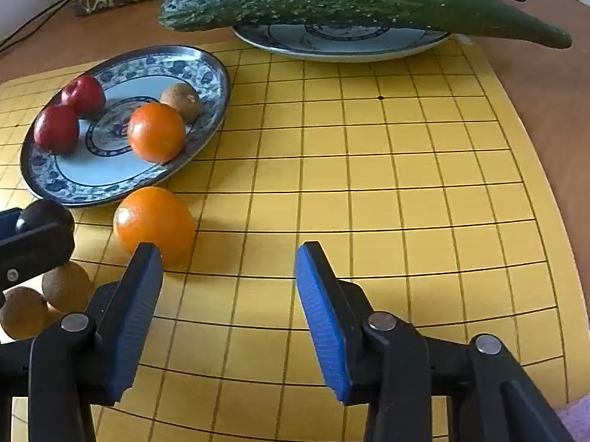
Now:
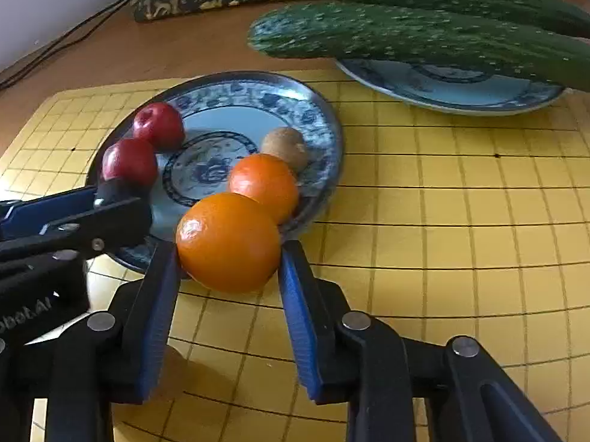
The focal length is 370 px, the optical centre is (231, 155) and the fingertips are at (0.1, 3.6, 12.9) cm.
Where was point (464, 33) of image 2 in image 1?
out of view
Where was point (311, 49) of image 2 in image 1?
[208, 20]
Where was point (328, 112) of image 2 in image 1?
[220, 70]
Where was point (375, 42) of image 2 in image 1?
[261, 8]
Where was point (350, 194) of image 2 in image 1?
[237, 136]
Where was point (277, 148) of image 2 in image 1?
[171, 99]
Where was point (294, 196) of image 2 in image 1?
[183, 138]
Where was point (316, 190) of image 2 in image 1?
[204, 132]
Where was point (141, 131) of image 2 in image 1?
[67, 101]
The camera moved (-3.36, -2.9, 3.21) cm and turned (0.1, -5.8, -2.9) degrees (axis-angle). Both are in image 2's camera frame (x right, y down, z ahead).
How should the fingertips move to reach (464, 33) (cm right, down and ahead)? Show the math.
Same point in image 1: out of view, so can't triangulate
Estimated depth ≈ 15.9 cm
Right of the camera ≈ 12.3 cm
Down from the camera ≈ -6.4 cm
From the fingertips = (right, down, depth) - fingertips = (12.3, -6.4, 15.9) - (0.1, 3.6, 12.9) = (12.2, -10.0, 3.0) cm
Between the fingers? no
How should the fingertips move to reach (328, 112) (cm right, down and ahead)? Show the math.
Same point in image 1: (220, 70)
Lens distortion: small
Without the rotation = (220, 70) rotated by (-0.1, 5.8, 2.9) degrees = (262, 71)
Disparity in x = 262 - 328 = -66 px
Pixels from centre = 262 - 231 = 31 px
Depth = (focal length * move right - pixels from centre * move ahead) / disparity = (370 * (-3.36) - 31 * 3.21) / (-66) = (-1243.2 - 99.51) / (-66) = -1342.71 / (-66) = 20.3 cm
Right of the camera ≈ 5.5 cm
Down from the camera ≈ -2.4 cm
From the fingertips = (right, down, depth) - fingertips = (5.5, -2.4, 20.3) - (0.1, 3.6, 12.9) = (5.4, -6.0, 7.4) cm
Between the fingers? no
